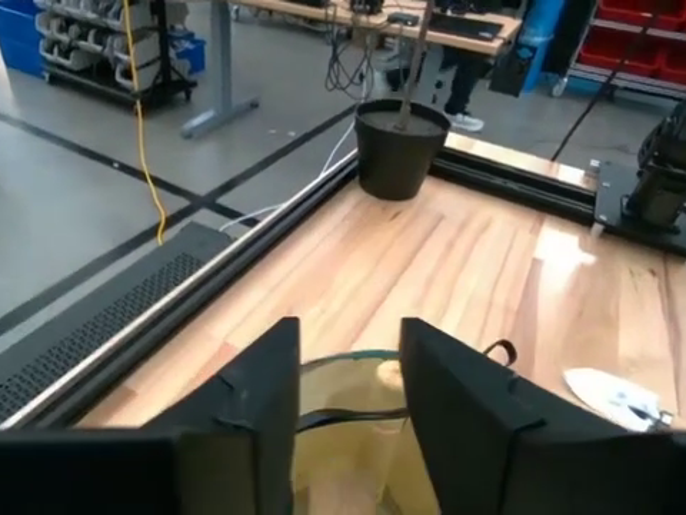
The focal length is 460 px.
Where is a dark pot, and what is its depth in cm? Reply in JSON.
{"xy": [398, 152], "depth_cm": 55.2}
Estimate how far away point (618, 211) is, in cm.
58.6
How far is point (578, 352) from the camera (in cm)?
41.9
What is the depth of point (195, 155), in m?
2.473
